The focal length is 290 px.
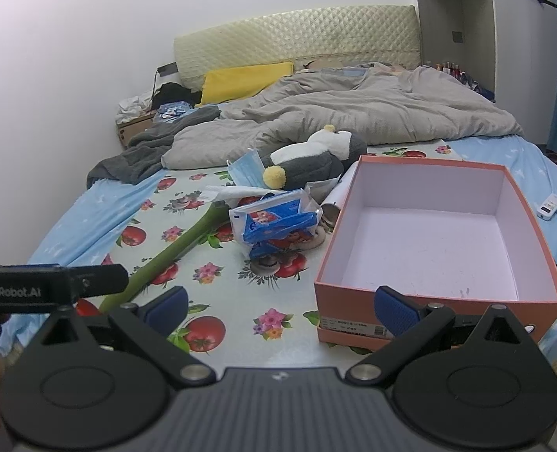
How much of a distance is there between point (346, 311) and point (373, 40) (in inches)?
80.56

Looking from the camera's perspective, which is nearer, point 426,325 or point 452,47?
point 426,325

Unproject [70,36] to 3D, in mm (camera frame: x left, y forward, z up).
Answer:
(1354, 1205, 1215)

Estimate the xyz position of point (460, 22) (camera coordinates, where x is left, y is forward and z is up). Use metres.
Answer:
(-1.384, 1.472, 1.552)

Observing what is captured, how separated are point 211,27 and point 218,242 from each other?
192.6cm

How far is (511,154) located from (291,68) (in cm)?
156.2

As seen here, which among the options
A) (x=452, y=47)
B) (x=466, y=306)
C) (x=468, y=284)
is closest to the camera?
(x=466, y=306)

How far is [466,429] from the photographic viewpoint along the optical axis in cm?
3.7

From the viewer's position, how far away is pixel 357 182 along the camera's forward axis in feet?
1.68

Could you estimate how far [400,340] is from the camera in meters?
0.07

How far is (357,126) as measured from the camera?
806mm

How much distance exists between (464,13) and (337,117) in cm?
181.5

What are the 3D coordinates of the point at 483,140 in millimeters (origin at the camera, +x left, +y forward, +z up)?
(-685, 764, 284)

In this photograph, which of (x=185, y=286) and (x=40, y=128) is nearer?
(x=185, y=286)

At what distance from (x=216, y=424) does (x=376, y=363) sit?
41mm

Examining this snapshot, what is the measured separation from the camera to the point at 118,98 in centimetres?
178.1

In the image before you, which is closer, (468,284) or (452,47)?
(468,284)

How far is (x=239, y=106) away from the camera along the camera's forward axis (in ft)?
4.10

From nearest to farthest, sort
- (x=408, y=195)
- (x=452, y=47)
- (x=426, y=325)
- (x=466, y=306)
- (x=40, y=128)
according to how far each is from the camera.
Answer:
(x=426, y=325), (x=466, y=306), (x=408, y=195), (x=40, y=128), (x=452, y=47)

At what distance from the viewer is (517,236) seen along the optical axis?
1.179ft

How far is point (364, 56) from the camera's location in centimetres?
175.2

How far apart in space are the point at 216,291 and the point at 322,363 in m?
0.23

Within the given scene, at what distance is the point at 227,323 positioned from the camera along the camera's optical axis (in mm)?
426
